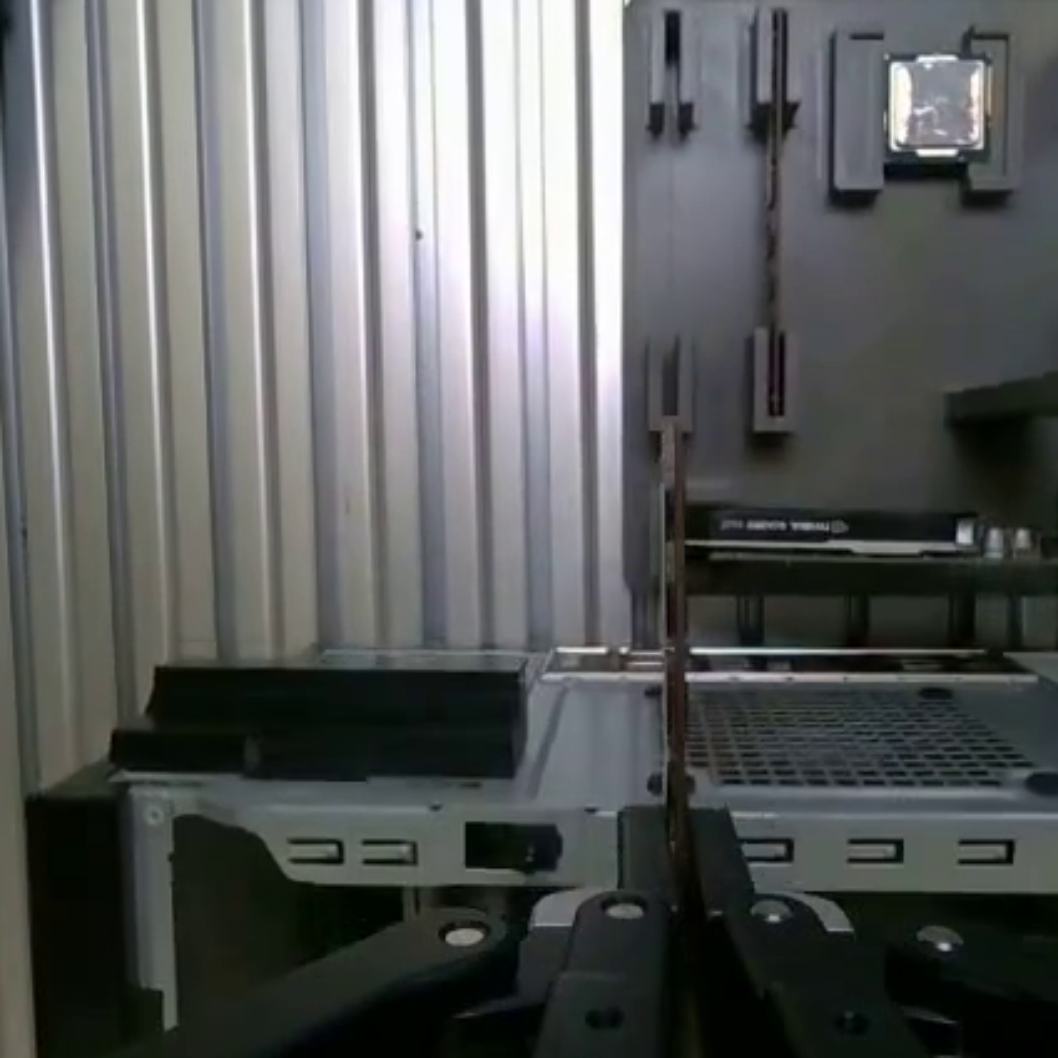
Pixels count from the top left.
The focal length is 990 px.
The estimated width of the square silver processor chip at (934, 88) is 3 centimetres.
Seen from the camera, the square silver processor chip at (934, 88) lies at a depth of 33 centimetres.
